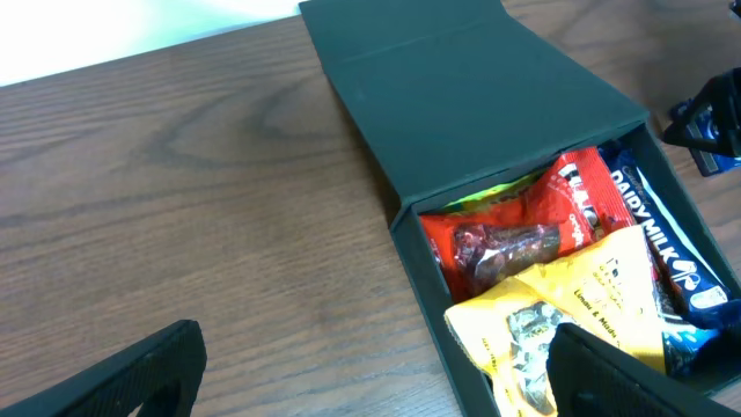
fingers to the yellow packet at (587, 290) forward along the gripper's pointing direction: 124 mm
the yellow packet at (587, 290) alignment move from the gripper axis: 140 mm to the right; 82 mm down
